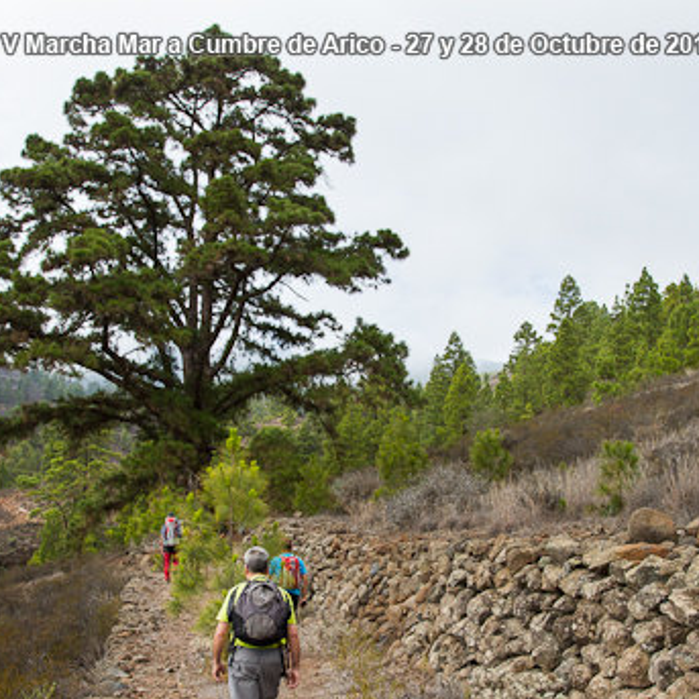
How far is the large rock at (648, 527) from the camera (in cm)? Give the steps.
Endpoints: (626, 527), (676, 527)
True span ≈ 33.9 cm
Apparent span = 676 − 626 = 50 px
Focal length ≈ 620 px
Depth = focal length × true span ÷ apparent span = 620 × 33.9 ÷ 50 = 420.4 cm
